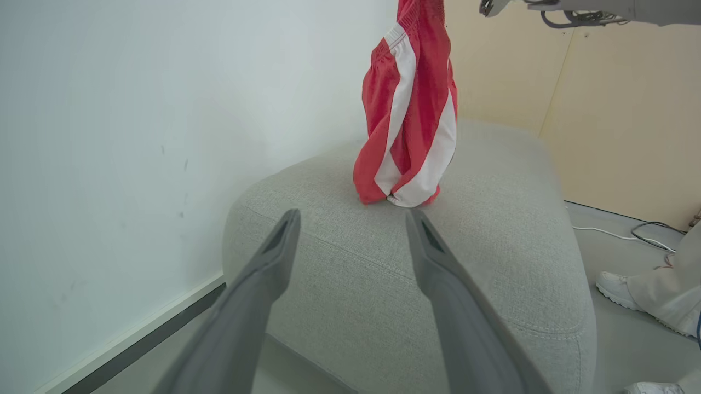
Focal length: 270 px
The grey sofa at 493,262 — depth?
31.3 cm

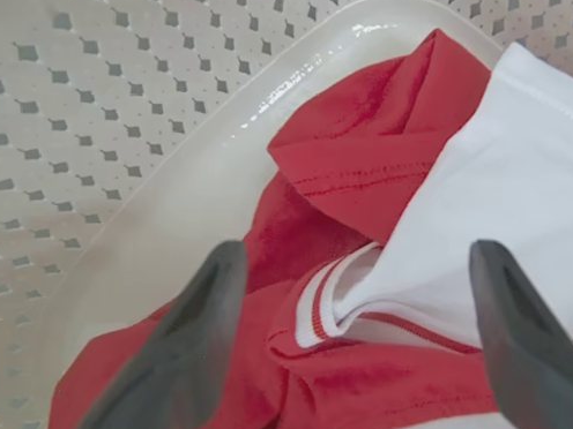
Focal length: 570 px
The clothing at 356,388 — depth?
16.4 cm

